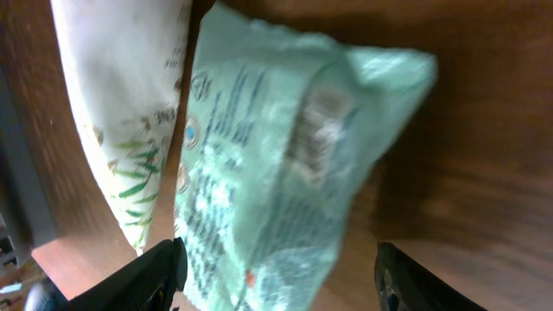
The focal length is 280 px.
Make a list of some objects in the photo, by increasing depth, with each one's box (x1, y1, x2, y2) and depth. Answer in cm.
- light green plastic packet: [175, 3, 436, 311], 8.4 cm
- white plastic packet: [51, 0, 191, 254], 10.9 cm

